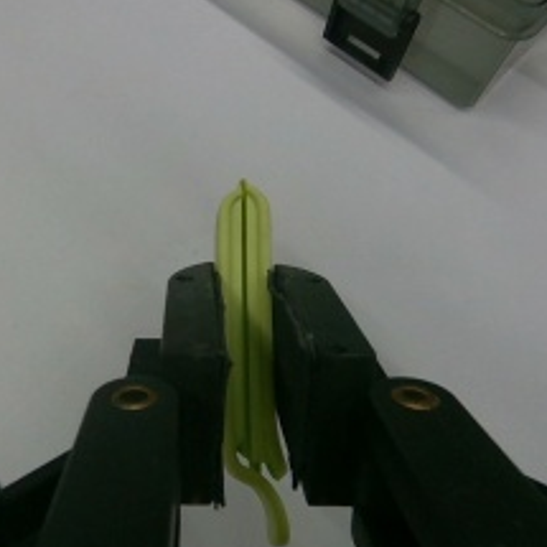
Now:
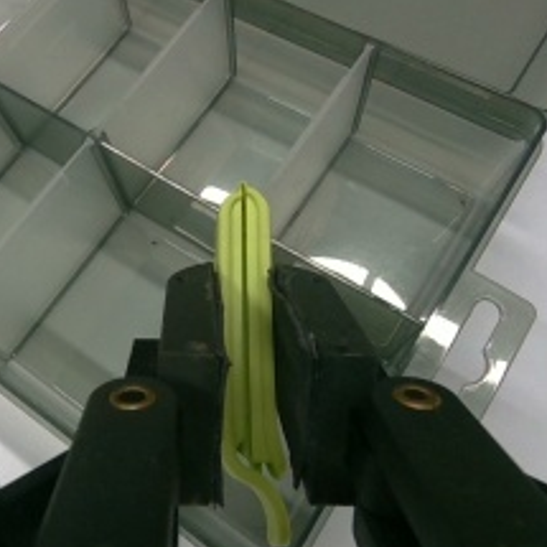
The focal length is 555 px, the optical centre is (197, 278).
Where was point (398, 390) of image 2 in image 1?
on the gripper
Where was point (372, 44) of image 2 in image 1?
out of view
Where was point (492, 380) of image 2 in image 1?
out of view
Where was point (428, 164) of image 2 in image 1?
out of view
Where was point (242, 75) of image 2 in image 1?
out of view
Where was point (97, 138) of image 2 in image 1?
out of view
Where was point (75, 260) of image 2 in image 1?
out of view
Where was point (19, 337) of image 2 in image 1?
out of view
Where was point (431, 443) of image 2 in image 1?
on the gripper
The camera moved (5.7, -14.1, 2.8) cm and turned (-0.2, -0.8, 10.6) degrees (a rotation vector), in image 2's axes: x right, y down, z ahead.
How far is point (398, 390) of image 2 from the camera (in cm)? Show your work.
Same point in image 1: it moves with the camera, so can't triangulate
Depth by eye ~ 6.9 cm
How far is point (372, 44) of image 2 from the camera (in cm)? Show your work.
Same point in image 1: out of view, so can't triangulate
Depth by eye ~ 14.8 cm
